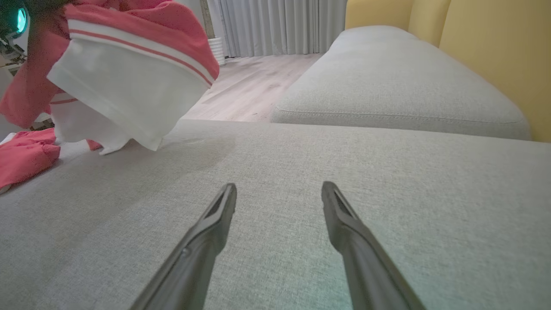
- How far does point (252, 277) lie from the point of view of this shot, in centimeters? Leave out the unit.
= 13.5
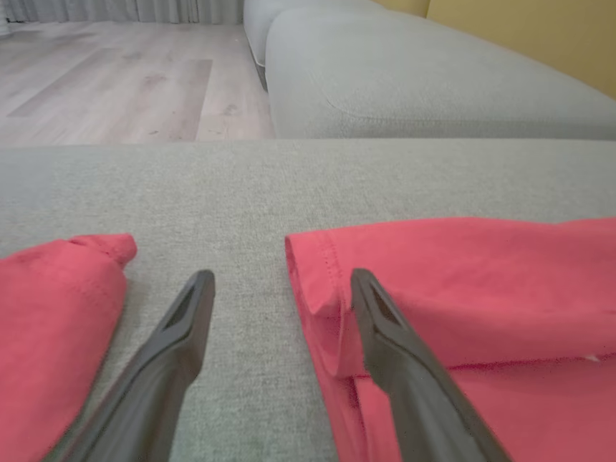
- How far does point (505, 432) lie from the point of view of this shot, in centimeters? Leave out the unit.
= 10.8
